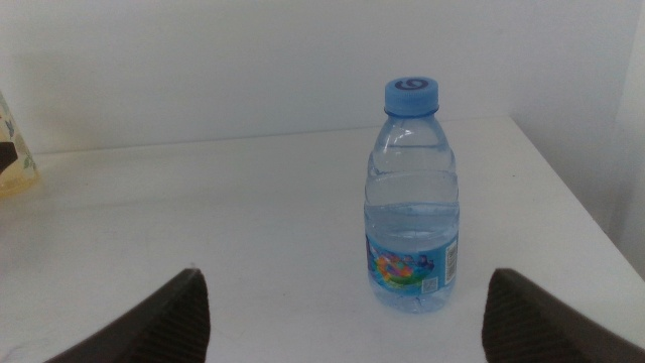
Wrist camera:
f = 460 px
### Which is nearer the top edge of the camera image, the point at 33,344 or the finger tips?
The finger tips are nearer the top of the camera image than the point at 33,344.

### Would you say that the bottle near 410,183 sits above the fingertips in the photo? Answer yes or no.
Yes.

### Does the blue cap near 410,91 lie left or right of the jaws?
It's right for the blue cap near 410,91.

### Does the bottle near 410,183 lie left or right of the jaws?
It's right for the bottle near 410,183.

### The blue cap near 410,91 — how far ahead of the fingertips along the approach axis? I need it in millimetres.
Around 153 mm forward.

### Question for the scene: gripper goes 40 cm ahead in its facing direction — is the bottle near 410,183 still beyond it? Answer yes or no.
No.

